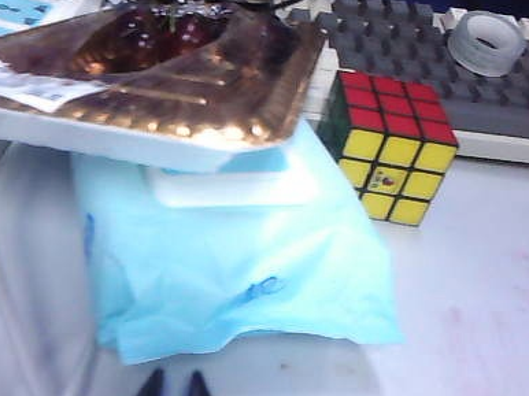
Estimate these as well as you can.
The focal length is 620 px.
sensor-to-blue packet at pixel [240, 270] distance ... 22.8 centimetres
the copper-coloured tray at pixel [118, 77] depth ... 23.3 centimetres
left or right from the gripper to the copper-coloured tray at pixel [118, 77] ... left
